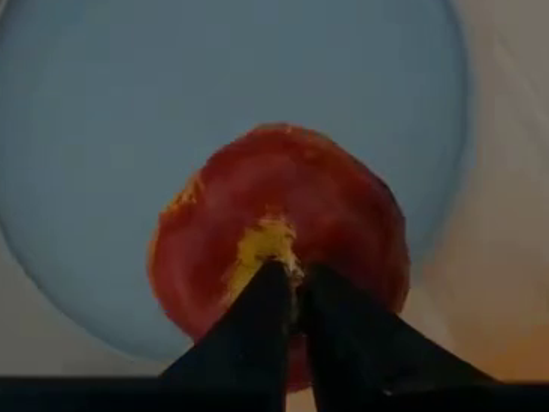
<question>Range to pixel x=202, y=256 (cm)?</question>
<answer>11.6 centimeters.</answer>
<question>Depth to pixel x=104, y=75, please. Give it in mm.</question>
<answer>About 269 millimeters.</answer>
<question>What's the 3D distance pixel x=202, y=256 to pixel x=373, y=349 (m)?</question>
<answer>The distance is about 0.058 meters.</answer>
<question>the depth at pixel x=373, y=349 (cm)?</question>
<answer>6.7 centimeters, roughly.</answer>
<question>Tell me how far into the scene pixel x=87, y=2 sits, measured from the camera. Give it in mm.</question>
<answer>Depth: 270 millimeters.</answer>
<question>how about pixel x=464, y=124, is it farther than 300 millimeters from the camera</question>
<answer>Nope</answer>
